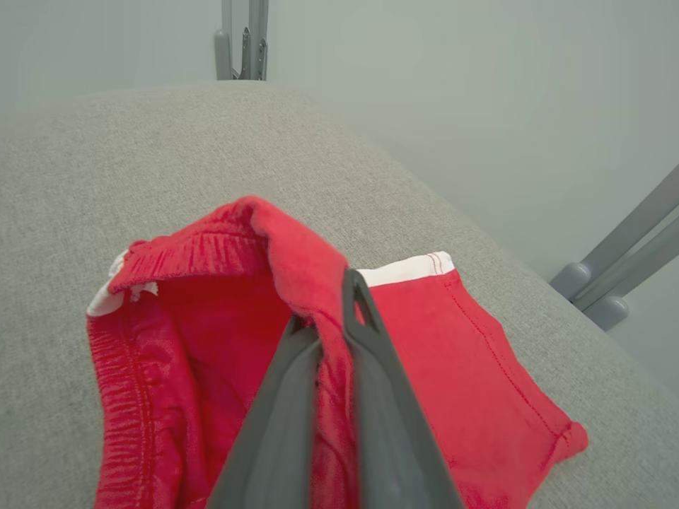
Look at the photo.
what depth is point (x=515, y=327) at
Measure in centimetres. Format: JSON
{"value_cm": 27.1}
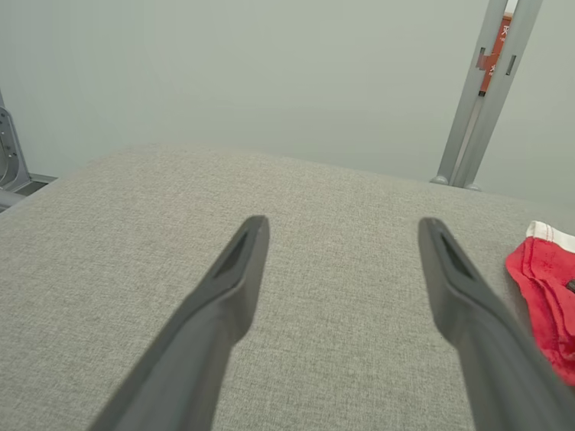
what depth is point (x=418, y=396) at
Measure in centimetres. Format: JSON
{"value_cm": 21.5}
